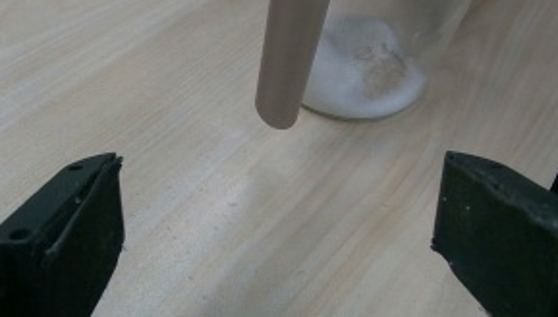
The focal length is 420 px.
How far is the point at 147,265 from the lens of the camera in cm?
14.4

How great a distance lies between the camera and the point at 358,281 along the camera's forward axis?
152 mm

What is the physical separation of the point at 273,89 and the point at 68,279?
0.307 feet

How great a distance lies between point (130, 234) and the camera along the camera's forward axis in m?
0.15

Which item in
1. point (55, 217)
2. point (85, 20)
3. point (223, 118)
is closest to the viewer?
point (55, 217)

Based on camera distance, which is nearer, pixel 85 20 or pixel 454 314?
pixel 454 314

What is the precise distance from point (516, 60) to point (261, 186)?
0.530 feet

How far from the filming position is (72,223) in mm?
70

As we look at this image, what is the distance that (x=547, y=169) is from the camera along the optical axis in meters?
0.19

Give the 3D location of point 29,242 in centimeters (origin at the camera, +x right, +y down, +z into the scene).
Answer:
(-3.7, 1.3, 6.0)

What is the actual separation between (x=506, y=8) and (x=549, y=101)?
0.08 meters

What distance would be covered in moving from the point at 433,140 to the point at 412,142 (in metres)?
0.01

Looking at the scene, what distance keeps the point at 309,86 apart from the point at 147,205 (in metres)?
0.09

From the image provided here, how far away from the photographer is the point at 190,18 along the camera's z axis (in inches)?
8.83

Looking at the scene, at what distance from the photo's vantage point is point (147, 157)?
17.0 centimetres

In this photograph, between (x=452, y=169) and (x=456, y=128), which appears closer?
(x=452, y=169)

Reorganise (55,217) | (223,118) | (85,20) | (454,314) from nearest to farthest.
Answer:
(55,217) < (454,314) < (223,118) < (85,20)

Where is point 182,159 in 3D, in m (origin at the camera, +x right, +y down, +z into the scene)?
(-0.040, 0.000, 0.171)

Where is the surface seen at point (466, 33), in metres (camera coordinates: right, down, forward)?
(0.105, -0.070, 0.241)

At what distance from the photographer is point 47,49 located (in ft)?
0.65

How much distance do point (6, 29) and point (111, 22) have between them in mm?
53

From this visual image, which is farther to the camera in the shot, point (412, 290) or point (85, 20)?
point (85, 20)

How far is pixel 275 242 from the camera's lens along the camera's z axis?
156 millimetres
